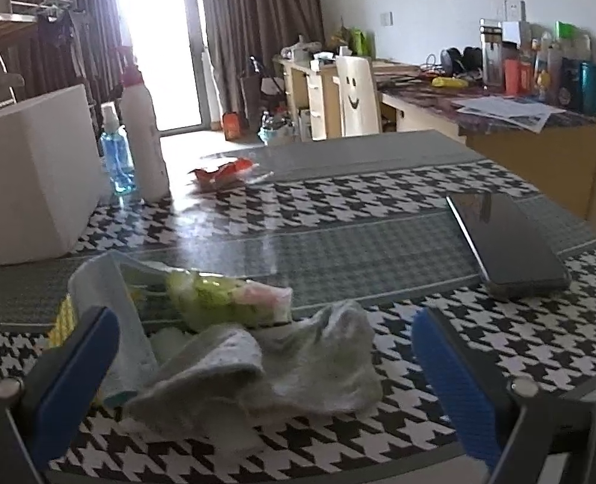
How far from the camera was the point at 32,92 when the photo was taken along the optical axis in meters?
2.981

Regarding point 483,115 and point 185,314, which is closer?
point 185,314

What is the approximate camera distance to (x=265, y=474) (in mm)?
150

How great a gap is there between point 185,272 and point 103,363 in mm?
145

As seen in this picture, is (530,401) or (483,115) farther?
(483,115)

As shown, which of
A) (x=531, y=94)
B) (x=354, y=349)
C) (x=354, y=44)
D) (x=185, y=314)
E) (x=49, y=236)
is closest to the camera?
(x=354, y=349)

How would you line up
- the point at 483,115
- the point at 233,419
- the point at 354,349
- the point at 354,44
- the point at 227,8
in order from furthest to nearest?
the point at 227,8 > the point at 354,44 > the point at 483,115 > the point at 354,349 > the point at 233,419

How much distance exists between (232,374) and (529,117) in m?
0.820

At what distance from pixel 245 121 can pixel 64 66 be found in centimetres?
207.0

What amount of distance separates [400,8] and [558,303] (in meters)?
2.060

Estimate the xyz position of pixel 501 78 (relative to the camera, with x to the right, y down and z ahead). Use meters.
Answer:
(0.668, -0.499, 0.969)

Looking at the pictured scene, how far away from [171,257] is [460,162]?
392mm

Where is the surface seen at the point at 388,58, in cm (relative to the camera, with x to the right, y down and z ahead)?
(59.0, -113.4, 207.5)

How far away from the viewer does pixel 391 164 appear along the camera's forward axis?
1.570 ft

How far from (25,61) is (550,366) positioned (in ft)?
14.763

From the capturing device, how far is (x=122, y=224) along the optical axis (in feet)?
1.256

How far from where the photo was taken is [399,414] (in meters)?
0.174

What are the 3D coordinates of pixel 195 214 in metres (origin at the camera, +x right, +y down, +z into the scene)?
(-0.111, -0.029, 0.391)

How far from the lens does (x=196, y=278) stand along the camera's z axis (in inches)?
8.80

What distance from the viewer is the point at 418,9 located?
1.556 m

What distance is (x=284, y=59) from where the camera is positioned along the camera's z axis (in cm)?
277.5

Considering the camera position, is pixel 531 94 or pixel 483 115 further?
pixel 531 94

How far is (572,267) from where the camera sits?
254 millimetres
